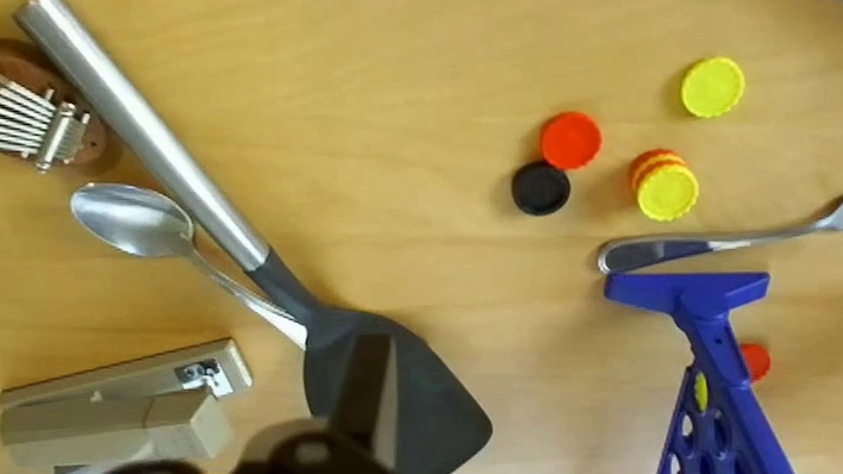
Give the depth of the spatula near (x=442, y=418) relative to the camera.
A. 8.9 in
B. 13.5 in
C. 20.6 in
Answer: C.
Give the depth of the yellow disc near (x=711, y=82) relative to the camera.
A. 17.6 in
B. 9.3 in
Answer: A.
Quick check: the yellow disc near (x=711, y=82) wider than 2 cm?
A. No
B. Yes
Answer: B.
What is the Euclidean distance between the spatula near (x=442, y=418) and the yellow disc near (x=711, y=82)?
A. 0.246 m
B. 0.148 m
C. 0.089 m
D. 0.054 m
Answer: A.
